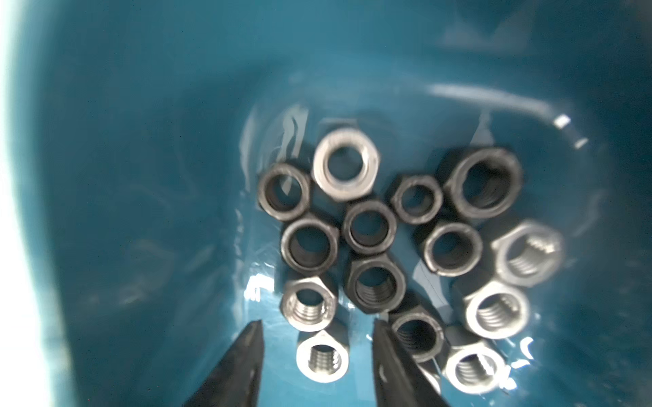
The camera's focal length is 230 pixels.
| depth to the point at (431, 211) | 3.4 inches |
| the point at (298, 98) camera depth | 3.6 inches |
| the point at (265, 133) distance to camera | 3.7 inches |
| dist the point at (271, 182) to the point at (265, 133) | 0.8 inches |
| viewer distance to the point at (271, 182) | 3.7 inches |
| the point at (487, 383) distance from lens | 3.9 inches |
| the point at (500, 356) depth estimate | 3.8 inches |
